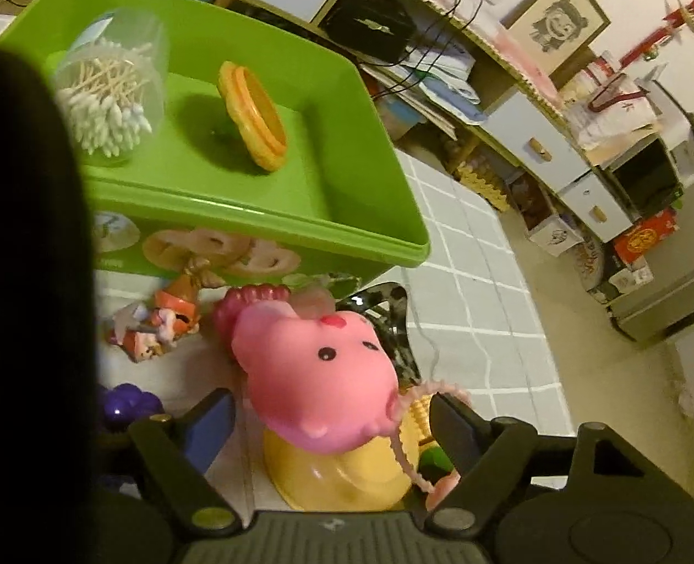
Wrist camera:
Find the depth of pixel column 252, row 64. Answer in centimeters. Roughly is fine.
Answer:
29 cm
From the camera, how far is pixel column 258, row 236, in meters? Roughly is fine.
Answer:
0.17 m
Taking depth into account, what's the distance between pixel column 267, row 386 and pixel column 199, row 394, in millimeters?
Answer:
63 mm
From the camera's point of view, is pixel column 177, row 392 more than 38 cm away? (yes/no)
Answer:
no
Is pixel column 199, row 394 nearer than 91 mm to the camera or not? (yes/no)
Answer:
no
